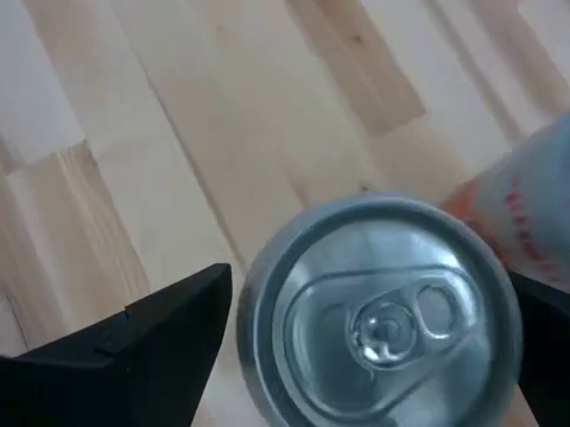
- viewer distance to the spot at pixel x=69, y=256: 0.21 m
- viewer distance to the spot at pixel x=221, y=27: 0.23 m
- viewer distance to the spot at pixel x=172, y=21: 0.24 m
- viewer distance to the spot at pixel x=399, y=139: 0.21 m
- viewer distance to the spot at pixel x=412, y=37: 0.22 m
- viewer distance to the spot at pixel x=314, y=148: 0.21 m
